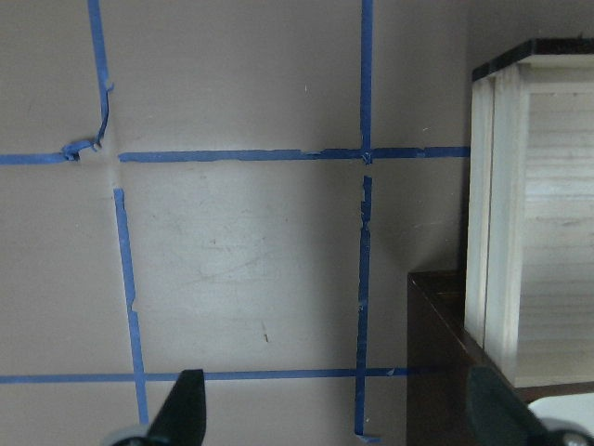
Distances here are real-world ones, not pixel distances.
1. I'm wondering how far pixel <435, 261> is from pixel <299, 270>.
They're about 139 mm apart.
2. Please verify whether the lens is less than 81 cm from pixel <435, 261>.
yes
